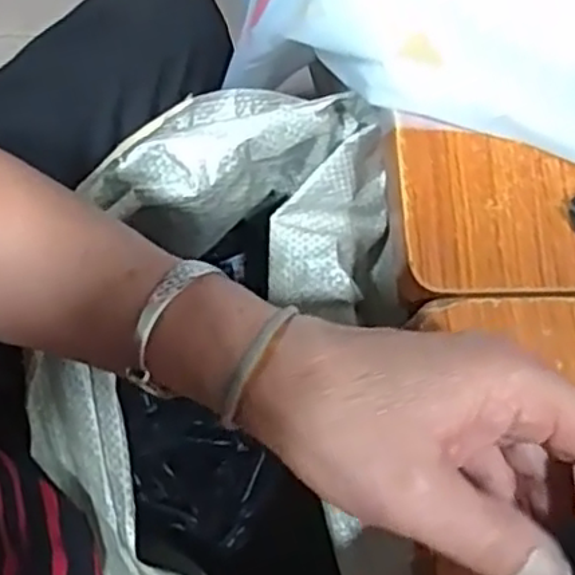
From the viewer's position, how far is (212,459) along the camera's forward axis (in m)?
0.588

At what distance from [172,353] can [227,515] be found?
0.339 metres

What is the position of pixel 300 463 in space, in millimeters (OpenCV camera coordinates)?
(4, 56, 256)

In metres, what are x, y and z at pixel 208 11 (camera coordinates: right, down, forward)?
(-0.058, -0.203, 0.559)

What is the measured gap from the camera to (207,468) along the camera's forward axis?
58.6cm

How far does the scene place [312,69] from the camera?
57.5 centimetres

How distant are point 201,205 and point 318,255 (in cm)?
8.0

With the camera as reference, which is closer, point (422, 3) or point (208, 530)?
point (422, 3)

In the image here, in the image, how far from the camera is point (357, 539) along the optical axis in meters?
0.417

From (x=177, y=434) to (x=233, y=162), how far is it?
0.227 meters

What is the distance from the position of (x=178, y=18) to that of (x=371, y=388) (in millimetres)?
378

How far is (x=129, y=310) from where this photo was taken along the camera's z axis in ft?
0.888

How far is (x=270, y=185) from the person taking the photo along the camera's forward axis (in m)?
0.502

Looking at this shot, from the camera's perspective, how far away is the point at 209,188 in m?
0.442

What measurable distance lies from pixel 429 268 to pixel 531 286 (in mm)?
49

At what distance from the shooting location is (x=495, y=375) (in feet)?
0.819

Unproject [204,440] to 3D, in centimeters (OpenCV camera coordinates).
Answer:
(-6.1, 11.0, 57.8)

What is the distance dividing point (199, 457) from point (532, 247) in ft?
1.023

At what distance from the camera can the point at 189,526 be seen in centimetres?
55.9

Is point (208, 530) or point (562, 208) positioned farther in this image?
point (208, 530)
